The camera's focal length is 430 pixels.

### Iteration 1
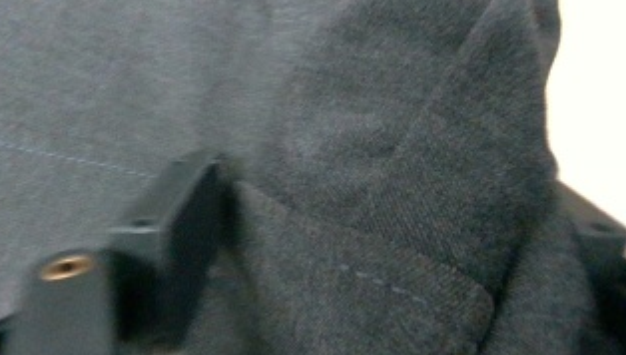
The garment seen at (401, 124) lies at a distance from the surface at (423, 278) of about 3.0 cm.
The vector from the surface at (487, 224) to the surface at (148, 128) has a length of 7.3 cm.
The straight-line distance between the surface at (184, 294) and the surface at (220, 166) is 2.8 cm.

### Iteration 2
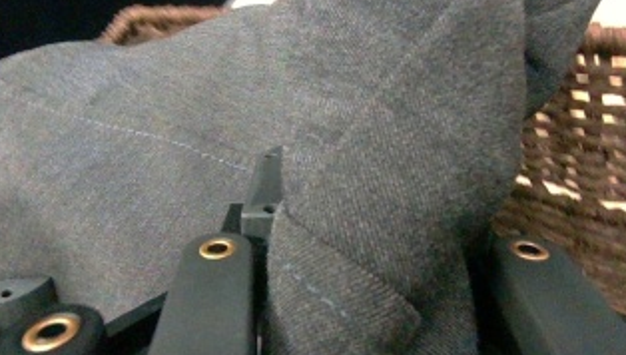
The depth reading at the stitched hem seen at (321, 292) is 6.1 cm.
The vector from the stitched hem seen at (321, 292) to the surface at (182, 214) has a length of 5.9 cm.
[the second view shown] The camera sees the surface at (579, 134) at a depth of 18.7 cm.
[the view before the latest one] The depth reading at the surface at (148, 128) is 9.6 cm.
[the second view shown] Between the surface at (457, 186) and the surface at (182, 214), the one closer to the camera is the surface at (457, 186).
